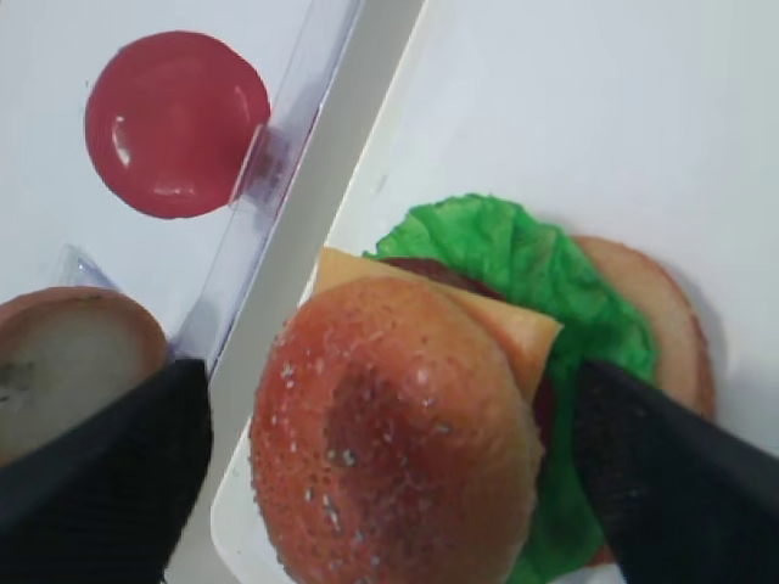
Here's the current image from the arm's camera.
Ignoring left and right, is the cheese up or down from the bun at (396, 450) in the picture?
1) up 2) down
1
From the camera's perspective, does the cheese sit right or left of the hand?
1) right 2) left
1
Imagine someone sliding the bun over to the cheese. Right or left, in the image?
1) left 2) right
2
